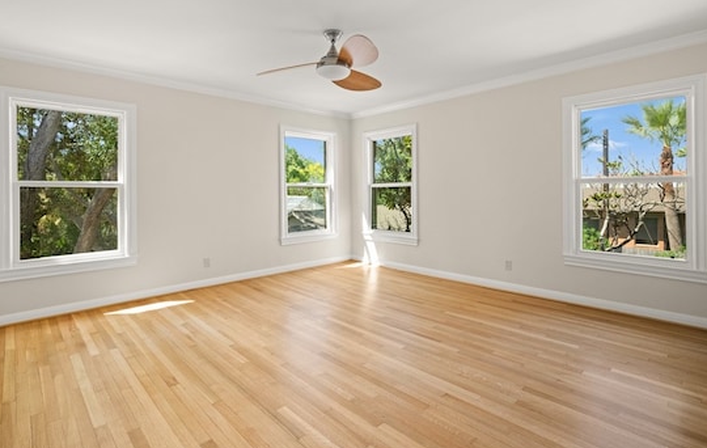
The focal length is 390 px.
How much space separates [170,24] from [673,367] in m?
4.41

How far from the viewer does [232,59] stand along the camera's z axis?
3857mm

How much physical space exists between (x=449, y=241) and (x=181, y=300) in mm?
3402

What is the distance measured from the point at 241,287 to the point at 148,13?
10.4 ft

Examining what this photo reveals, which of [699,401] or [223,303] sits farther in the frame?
[223,303]

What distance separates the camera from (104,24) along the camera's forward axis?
3.04 metres

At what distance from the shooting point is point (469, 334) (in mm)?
3297

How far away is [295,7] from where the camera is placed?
2.77 meters

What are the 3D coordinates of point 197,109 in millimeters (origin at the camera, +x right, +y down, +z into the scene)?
(-1948, -1433, 4830)

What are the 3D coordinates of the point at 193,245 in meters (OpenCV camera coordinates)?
(-2.00, 0.26, 4.90)

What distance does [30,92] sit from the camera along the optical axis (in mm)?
3680

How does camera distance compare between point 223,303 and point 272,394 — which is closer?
point 272,394

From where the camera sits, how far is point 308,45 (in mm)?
3461

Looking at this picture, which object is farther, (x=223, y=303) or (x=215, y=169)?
(x=215, y=169)

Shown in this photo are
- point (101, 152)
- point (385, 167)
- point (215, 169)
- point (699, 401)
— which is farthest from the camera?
point (385, 167)

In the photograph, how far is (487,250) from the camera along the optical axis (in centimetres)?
489

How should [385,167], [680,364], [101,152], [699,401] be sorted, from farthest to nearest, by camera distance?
[385,167] > [101,152] > [680,364] > [699,401]

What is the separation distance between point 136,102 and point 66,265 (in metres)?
1.87

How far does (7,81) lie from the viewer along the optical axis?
3.57m

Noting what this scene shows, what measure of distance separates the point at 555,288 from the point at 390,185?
274 centimetres

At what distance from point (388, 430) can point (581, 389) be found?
1.25m

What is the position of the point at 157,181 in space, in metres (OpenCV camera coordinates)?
(-2.28, -0.50, 4.55)

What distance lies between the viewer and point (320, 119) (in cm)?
619
